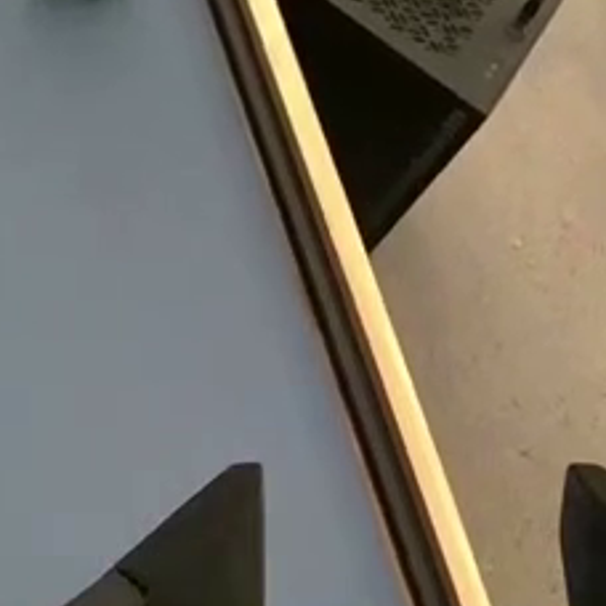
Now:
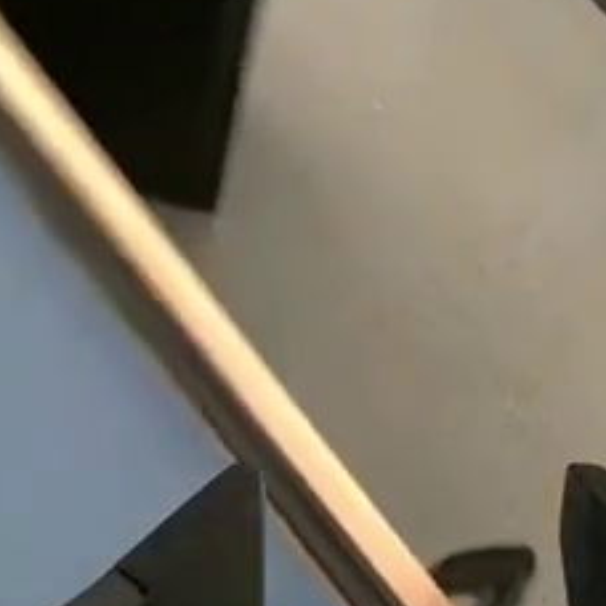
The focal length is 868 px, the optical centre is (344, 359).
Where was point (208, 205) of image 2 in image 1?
hidden
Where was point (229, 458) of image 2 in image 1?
[396, 557]
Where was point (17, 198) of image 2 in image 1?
[286, 255]
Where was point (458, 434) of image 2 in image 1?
[494, 571]
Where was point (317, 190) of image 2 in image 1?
[439, 296]
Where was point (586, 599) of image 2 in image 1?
on the gripper
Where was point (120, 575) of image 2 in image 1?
on the gripper
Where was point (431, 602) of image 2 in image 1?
out of view
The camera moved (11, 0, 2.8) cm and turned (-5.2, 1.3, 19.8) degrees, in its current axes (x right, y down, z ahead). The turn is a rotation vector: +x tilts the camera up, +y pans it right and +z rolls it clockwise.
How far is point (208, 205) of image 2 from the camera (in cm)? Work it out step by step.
In image 1: hidden, so can't triangulate
Depth by eye ≈ 140.6 cm
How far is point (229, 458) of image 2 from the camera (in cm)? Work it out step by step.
In image 1: (396, 557)
Lens distortion: small
With the camera's turn undone = (396, 557) rotated by (5.2, -1.3, -19.8) degrees = (426, 452)
Parallax in x = 426 − 229 = 197 px
Pixels from centre = 426 − 344 = 82 px
Depth = (focal length × move right − pixels from centre × move ahead) / parallax = (868 × 11 − 82 × 2.8) / 197 = (9548 − 229.6) / 197 = 9318.4 / 197 = 47.3 cm
